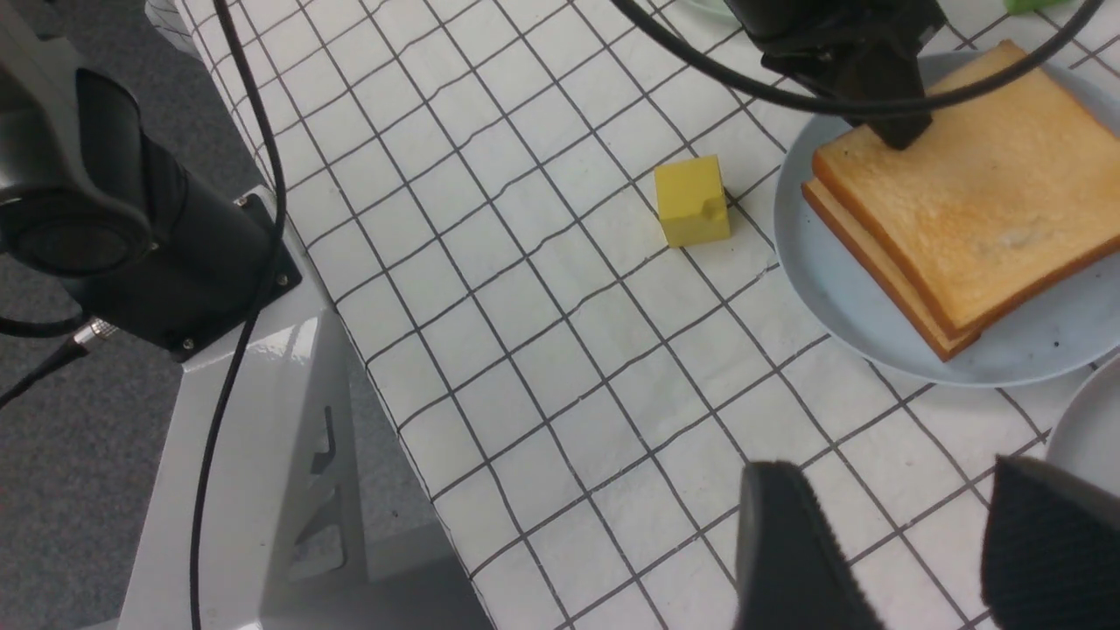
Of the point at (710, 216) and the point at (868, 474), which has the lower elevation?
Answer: The point at (868, 474).
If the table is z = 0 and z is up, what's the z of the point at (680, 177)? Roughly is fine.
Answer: 3cm.
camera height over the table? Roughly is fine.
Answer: 41cm.
